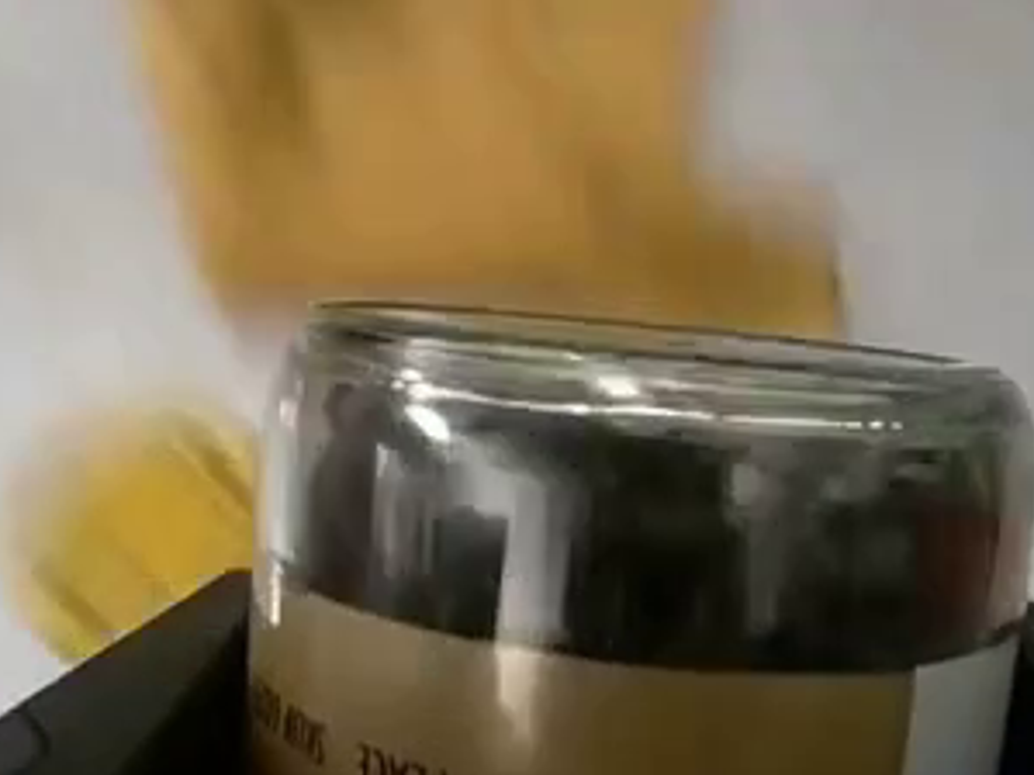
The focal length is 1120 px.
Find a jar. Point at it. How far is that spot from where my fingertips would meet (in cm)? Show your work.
Where the fingertips would meet: pixel (584, 627), depth ≈ 11.0 cm
Jar: pixel (638, 614), depth ≈ 6.9 cm
Forward = object depth − fingertip depth = 6.9 − 11.0 = -4.1 cm
Right of the fingertips ≈ 0.0 cm
Down from the fingertips ≈ -0.8 cm
Straight-line distance = √(forward² + right² + down²) = √((-4.1)² + 0.0² + (-0.8)²) = 4.2 cm
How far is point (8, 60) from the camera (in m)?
0.426
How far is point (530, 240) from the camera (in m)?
0.317
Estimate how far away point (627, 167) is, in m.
0.362
